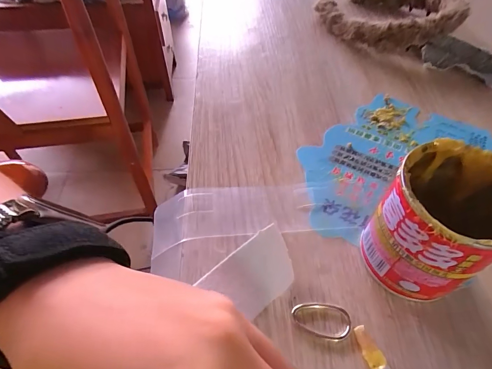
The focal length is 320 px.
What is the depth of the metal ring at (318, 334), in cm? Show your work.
Endpoints: (291, 310), (351, 329)
True size ≈ 3.5 cm
Apparent size = sqrt((351 - 291)^2 + (329 - 310)^2) = 63 px
Depth = focal length * true size / apparent size = 320 * 3.5 / 63 = 17.8 cm
